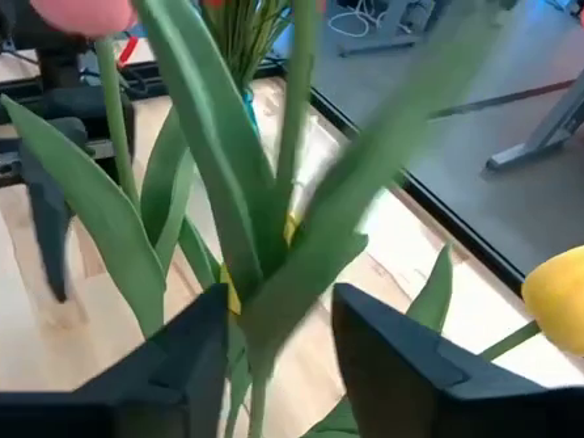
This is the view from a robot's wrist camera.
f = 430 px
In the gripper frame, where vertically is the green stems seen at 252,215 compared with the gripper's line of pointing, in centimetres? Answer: up by 2.0
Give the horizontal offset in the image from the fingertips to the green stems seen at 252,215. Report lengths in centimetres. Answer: left by 1.0
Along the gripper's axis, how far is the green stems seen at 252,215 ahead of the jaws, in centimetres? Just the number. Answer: 1.0
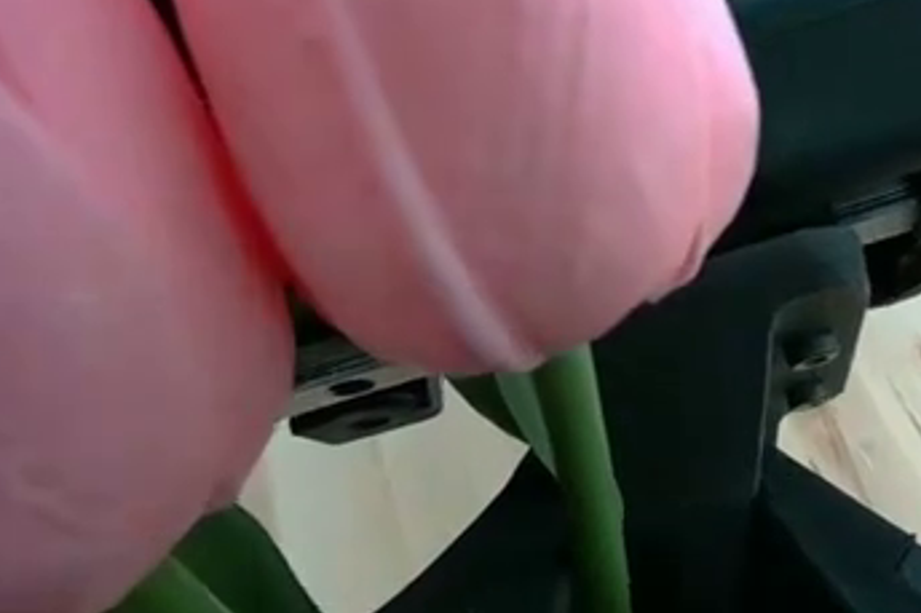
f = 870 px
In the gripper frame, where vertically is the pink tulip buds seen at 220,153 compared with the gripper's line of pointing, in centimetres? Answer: up by 4.5
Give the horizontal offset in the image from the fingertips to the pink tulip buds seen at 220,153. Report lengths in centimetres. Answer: left by 3.9
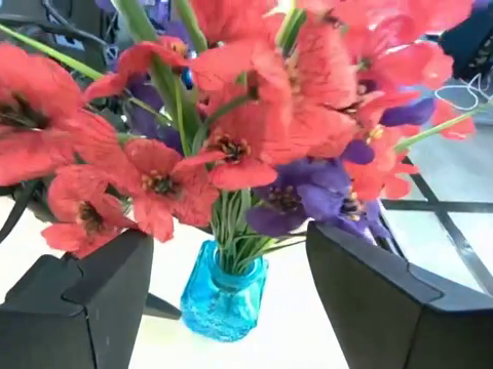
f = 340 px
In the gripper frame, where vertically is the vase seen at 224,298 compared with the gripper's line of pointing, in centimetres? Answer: down by 13.1
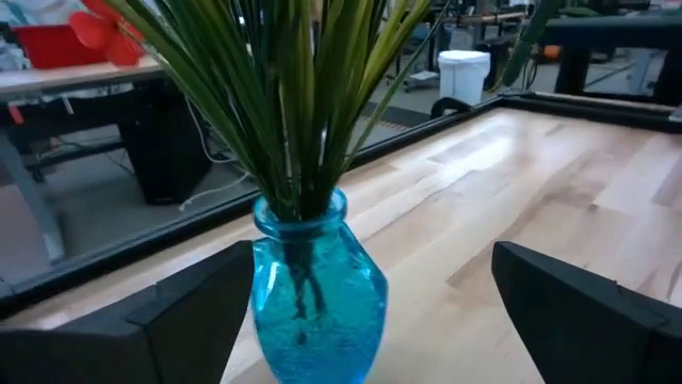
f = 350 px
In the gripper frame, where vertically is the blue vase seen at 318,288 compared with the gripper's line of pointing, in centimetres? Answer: down by 4.0
